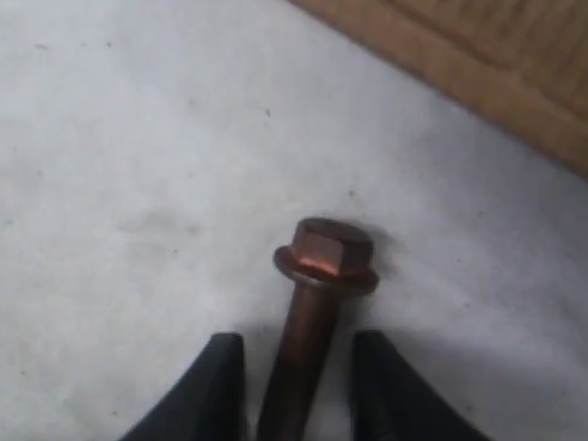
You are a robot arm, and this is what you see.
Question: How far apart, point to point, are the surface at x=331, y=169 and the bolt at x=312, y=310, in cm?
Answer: 2.9 cm

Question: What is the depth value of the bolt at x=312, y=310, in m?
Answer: 0.114 m

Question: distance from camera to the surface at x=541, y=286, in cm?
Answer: 11.7 cm

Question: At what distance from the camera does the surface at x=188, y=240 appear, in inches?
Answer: 5.0 in

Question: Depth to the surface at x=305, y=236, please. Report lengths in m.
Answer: 0.110 m

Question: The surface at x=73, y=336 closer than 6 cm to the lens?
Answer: no

